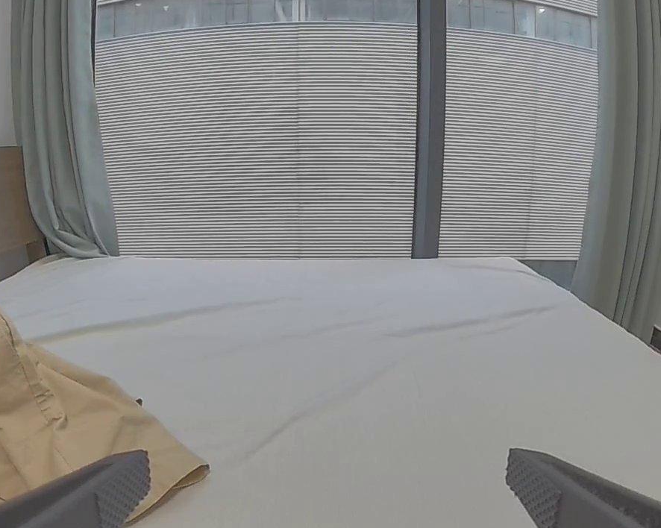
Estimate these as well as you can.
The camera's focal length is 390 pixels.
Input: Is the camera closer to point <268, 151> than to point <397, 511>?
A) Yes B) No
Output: B
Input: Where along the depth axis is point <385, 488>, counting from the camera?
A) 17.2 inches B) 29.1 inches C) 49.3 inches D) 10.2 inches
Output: A
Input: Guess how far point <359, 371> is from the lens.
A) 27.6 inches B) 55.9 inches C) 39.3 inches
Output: A
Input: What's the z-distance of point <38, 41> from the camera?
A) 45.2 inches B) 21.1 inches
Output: A
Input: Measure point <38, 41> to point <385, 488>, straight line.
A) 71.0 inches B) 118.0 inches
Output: A
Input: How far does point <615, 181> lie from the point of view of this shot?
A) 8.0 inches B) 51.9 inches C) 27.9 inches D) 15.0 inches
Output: B
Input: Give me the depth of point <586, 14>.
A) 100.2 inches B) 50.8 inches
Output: B
